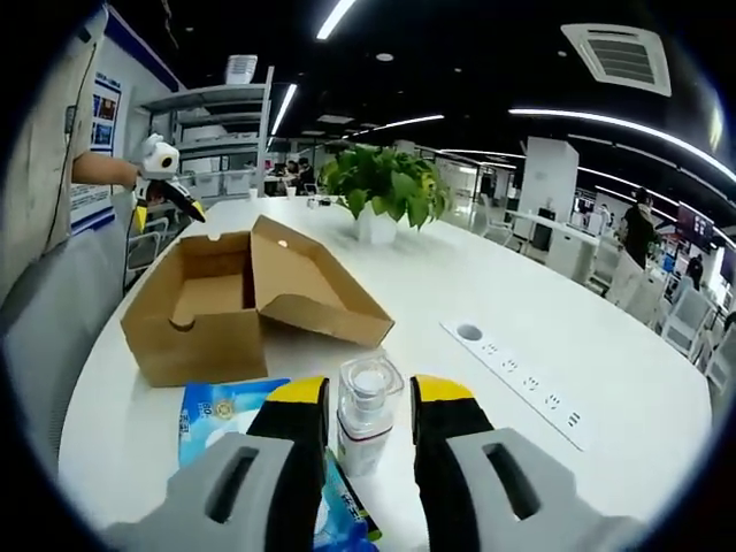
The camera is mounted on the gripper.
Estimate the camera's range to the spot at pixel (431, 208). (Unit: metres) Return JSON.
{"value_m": 0.634}
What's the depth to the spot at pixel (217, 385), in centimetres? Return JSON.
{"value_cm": 15.5}
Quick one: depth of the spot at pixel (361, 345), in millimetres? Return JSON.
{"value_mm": 303}
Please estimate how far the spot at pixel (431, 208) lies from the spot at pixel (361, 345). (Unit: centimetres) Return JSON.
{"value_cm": 46.2}
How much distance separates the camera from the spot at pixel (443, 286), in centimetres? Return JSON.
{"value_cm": 48.4}
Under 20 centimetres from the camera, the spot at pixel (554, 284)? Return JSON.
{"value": false}
